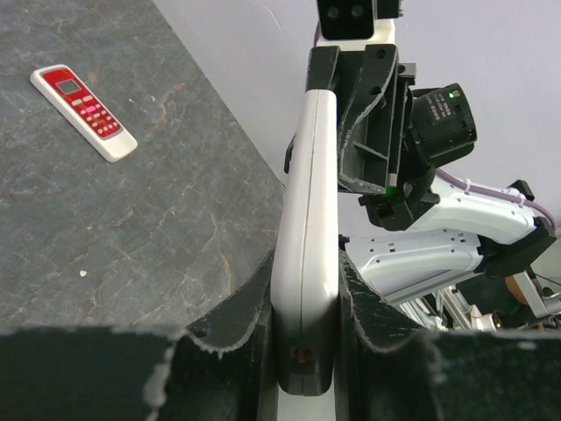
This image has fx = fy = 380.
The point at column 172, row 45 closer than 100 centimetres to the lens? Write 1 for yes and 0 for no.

1

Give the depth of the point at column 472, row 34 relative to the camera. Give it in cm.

approx. 63.5 centimetres

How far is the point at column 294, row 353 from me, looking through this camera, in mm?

approx. 96 millimetres

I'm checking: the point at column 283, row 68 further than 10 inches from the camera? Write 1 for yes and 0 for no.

1

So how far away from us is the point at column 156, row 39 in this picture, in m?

approx. 0.707 metres

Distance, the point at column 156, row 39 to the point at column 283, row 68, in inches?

approx. 9.6 inches

